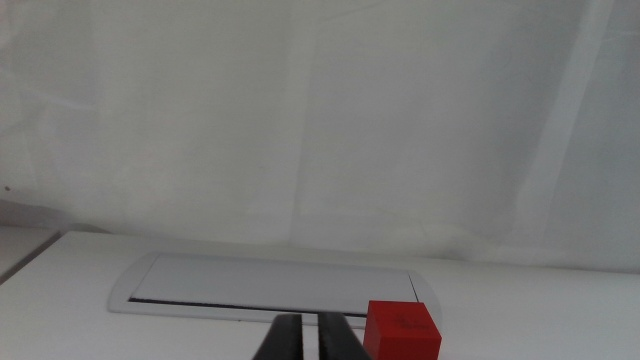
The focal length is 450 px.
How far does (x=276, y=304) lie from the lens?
1.457ft

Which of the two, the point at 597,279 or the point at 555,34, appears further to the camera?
the point at 597,279

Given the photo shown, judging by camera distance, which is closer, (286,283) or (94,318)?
(94,318)

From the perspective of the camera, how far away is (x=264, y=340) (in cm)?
8.8

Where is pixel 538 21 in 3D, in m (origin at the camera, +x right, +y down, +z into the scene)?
(0.218, -0.164, 0.464)

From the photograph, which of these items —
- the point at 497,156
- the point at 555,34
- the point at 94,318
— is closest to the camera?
the point at 94,318

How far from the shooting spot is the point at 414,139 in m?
0.52

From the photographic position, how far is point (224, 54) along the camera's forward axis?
48.2cm

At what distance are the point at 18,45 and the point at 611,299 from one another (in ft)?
2.33

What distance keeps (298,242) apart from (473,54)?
11.81 inches

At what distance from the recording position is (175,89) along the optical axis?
1.643ft

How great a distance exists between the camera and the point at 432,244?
57.8cm

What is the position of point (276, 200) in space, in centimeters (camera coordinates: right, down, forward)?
(-5.9, 2.2, 55.4)

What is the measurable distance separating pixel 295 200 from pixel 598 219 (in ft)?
1.26

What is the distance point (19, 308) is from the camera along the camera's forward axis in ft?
1.35

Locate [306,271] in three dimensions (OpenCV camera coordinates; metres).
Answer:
(-0.021, 0.100, 0.507)

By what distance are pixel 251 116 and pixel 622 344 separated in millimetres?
440

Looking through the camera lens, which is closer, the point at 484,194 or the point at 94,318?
the point at 94,318

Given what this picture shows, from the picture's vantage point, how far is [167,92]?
0.50 metres

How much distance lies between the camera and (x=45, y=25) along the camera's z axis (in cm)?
47.5

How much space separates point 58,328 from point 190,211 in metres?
0.21

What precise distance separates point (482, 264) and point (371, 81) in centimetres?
26.7

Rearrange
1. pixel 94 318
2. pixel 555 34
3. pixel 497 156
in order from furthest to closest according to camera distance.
pixel 497 156 > pixel 555 34 > pixel 94 318
